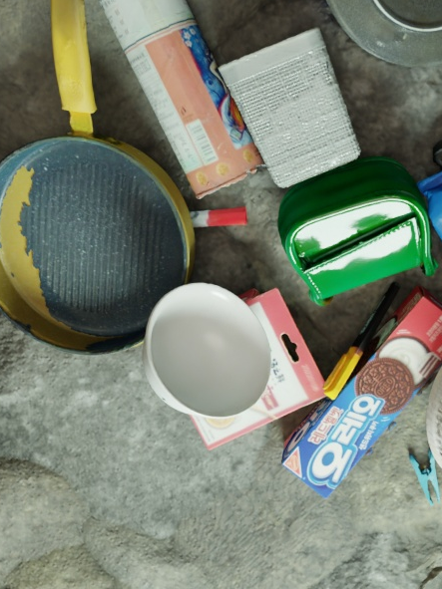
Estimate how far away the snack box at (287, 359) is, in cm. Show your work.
Edges: (191, 420), (315, 361)
Actual size across the line of sight ~ 12.7 cm
Size in the image = sqrt((315 - 191)**2 + (420 - 361)**2) = 137 px
Focal length ~ 920 px
Depth = focal length * actual size / size in the image = 920 * 12.7 / 137 = 85.3 cm
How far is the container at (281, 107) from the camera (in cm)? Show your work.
Edges: (268, 46), (320, 175)
Actual size across the line of sight ~ 11.9 cm
Size in the image = sqrt((320 - 268)**2 + (175 - 46)**2) = 139 px
Depth = focal length * actual size / size in the image = 920 * 11.9 / 139 = 78.8 cm
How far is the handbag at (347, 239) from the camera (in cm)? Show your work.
Edges: (283, 248), (426, 207)
Actual size across the line of sight ~ 13.2 cm
Size in the image = sqrt((426 - 283)**2 + (248 - 207)**2) = 149 px
Depth = focal length * actual size / size in the image = 920 * 13.2 / 149 = 81.5 cm
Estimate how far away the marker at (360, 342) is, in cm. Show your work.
Edges: (399, 289), (326, 396)
Actual size across the line of sight ~ 11.9 cm
Size in the image = sqrt((399 - 326)**2 + (396 - 289)**2) = 130 px
Depth = focal length * actual size / size in the image = 920 * 11.9 / 130 = 84.2 cm
